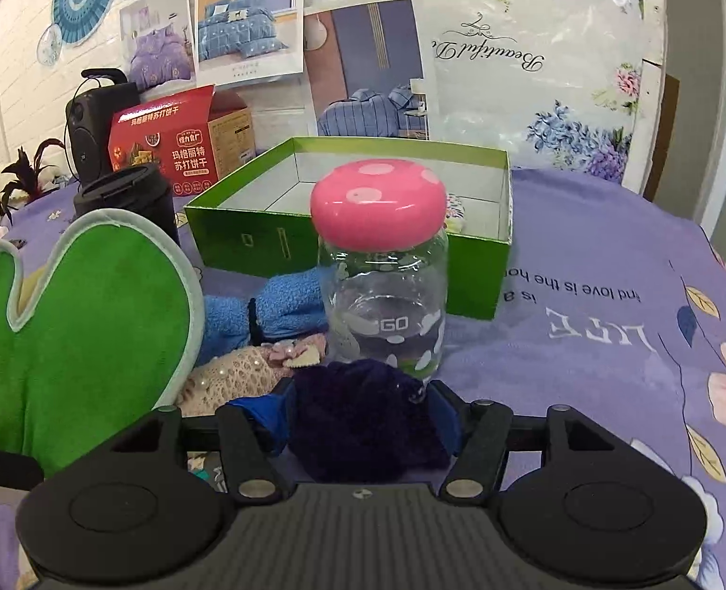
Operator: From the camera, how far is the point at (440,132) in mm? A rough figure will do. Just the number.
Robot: 441
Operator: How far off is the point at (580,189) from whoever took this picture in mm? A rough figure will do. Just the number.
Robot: 392
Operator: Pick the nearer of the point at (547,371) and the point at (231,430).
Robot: point at (231,430)
